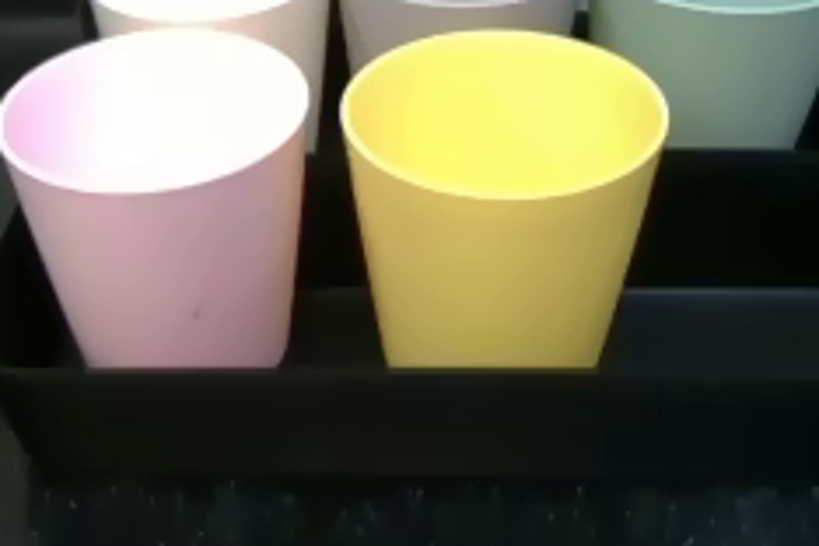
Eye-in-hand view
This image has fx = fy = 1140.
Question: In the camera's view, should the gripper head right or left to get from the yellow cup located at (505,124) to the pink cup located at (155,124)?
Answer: Left.

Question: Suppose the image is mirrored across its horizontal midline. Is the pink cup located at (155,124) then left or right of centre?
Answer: Left.

